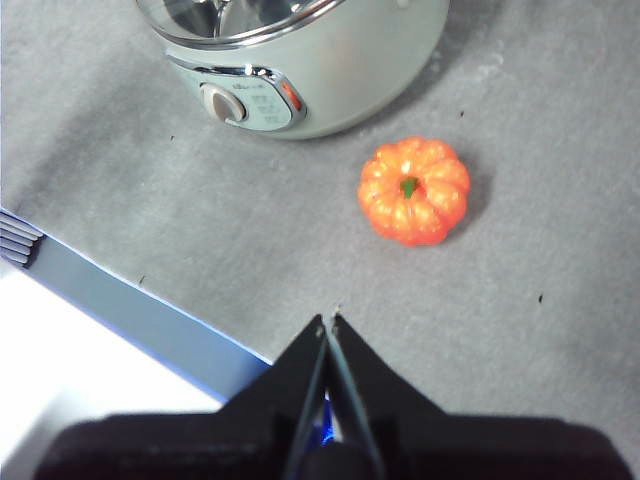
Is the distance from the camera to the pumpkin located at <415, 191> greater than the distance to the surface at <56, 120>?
No
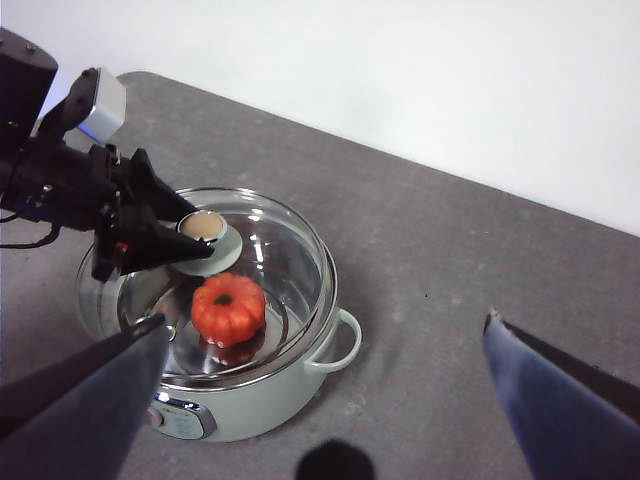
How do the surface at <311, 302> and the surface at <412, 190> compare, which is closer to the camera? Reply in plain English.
Pretty sure it's the surface at <311, 302>.
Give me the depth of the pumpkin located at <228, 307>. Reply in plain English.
The camera is 47.1 cm from the pumpkin located at <228, 307>.
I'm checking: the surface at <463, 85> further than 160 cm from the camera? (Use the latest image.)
No
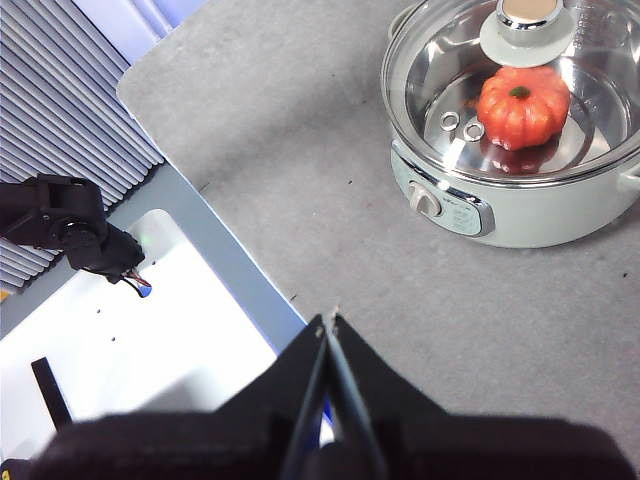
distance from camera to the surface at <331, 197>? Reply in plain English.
The depth is 55.5 cm.
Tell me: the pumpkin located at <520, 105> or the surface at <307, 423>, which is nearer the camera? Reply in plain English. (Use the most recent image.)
Should be the surface at <307, 423>.
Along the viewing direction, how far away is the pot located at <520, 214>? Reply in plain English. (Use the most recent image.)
37.3 cm.
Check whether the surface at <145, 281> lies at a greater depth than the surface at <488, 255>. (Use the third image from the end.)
Yes
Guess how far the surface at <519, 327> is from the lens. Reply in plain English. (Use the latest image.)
Approximately 42.8 cm.
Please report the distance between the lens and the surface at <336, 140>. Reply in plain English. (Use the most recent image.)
The surface at <336, 140> sits about 59.0 cm away.
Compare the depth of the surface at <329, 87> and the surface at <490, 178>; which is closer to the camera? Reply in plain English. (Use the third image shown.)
Pretty sure it's the surface at <490, 178>.
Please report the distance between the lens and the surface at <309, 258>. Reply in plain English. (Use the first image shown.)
Its depth is about 38.5 cm.
